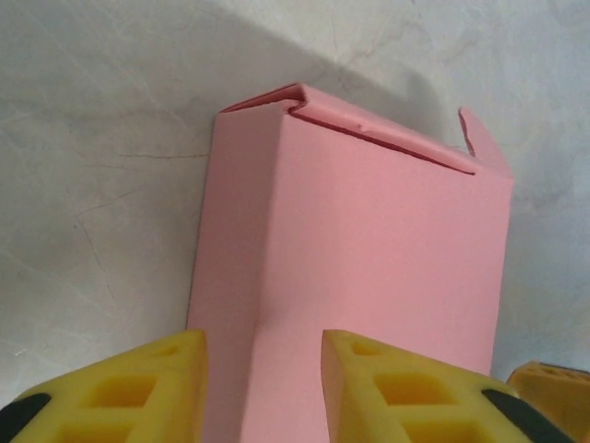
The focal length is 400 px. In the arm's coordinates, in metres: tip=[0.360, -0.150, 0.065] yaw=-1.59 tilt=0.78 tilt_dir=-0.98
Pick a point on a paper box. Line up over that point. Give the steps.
Paper box: at (345, 220)
Spot straight below the gripper: (229, 334)
Gap right in the picture ≈ 0.037 m
Gap up in the picture ≈ 0.028 m
Picture right, in the arm's axes = (cos(yaw), sin(yaw)) = (cos(-1.59), sin(-1.59)) = (-0.019, -1.000)
Picture up, in the arm's axes = (-sin(yaw), cos(yaw)) = (1.000, -0.019)
Move = gap right × picture right + gap up × picture up = 0.037 × (-0.019, -1.000) + 0.028 × (1.000, -0.019) = (0.027, -0.038) m
Goal = tip + move = (0.360, -0.150) + (0.027, -0.038) = (0.387, -0.188) m
Length of the move = √(0.027² + (-0.038)²) = 0.047 m
Already lined up (within 0.02 m)? 0.047 ≥ 0.02, so no
